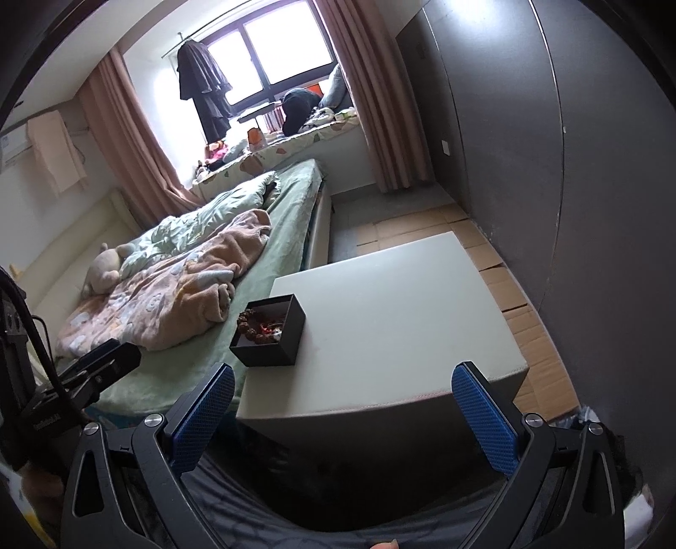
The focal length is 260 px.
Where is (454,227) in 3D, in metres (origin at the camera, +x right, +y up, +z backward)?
(0.618, 0.347, -1.311)

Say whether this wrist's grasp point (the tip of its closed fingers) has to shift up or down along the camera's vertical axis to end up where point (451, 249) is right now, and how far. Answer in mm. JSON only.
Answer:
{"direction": "up", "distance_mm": 119}

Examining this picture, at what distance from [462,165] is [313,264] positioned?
0.943 m

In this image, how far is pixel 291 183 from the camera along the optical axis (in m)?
1.277

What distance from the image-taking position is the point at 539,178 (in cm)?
54.4

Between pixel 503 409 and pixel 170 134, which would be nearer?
pixel 503 409

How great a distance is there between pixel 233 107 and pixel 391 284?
2.752m

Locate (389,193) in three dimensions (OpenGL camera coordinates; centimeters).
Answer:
(36.4, 74.7, -189.1)

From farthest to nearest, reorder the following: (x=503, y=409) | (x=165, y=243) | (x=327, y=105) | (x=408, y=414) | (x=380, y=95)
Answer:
1. (x=327, y=105)
2. (x=380, y=95)
3. (x=165, y=243)
4. (x=408, y=414)
5. (x=503, y=409)

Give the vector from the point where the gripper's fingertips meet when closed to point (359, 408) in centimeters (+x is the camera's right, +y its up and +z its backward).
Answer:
(2.2, -11.9, -18.8)

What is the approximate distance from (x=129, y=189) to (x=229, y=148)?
109.1cm

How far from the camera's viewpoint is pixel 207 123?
1762 mm

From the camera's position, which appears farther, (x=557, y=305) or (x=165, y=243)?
(x=165, y=243)

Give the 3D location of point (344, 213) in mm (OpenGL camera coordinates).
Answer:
(18, 564, -1866)

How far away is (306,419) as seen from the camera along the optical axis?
33.9 centimetres

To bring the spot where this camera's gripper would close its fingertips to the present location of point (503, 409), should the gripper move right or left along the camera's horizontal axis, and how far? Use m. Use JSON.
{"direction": "right", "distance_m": 0.054}

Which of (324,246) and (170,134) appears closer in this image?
(324,246)

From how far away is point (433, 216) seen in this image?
1.465 metres

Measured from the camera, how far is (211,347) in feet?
1.708

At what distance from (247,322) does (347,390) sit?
0.746 ft

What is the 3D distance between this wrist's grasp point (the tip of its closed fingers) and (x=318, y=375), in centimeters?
27.5

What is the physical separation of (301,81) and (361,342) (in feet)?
9.280

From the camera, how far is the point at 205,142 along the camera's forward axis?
222.4 cm

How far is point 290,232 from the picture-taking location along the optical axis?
870mm

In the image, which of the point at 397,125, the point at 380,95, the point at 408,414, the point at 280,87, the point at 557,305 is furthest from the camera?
the point at 280,87

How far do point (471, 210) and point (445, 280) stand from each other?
3.494ft

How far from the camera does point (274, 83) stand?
6.712ft
